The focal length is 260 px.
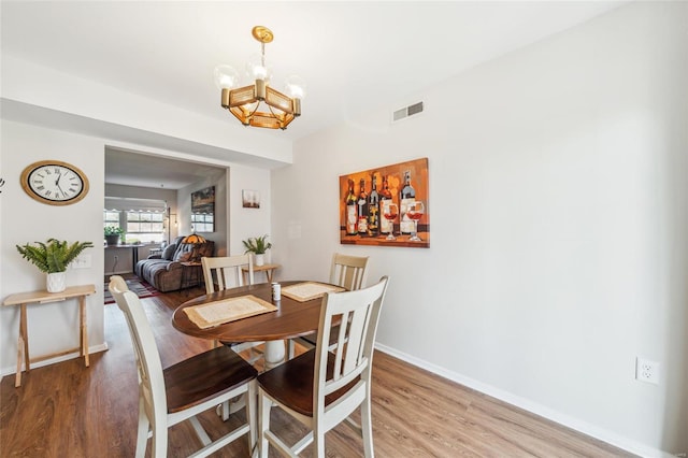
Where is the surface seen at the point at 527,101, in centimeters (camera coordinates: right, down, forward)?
(125, -87, 180)

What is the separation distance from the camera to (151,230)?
25.0 ft

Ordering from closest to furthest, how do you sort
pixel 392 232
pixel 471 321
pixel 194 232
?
pixel 471 321, pixel 392 232, pixel 194 232

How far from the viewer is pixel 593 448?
1464 millimetres

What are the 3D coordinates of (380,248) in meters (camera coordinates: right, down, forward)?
(0.36, 0.20, 2.65)

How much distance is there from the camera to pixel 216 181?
16.2 feet

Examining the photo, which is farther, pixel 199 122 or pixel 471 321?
pixel 199 122

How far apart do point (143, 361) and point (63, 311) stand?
242 centimetres

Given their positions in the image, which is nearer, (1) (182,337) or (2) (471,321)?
(2) (471,321)

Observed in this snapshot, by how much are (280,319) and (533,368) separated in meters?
1.70

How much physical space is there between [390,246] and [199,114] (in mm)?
2445

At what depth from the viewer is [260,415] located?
1.27 metres

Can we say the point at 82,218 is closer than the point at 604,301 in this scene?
No

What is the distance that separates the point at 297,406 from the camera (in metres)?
1.12

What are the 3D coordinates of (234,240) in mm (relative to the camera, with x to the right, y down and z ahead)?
(-1559, 161, 3773)

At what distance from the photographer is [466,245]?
6.77ft

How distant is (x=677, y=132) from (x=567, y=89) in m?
0.58

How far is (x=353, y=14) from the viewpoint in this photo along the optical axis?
1543 mm

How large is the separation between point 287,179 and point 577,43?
10.4 feet

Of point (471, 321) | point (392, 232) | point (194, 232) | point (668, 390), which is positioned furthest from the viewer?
point (194, 232)

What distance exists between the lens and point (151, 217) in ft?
25.0

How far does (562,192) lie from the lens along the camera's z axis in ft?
5.41

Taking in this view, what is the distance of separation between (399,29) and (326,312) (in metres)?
1.76
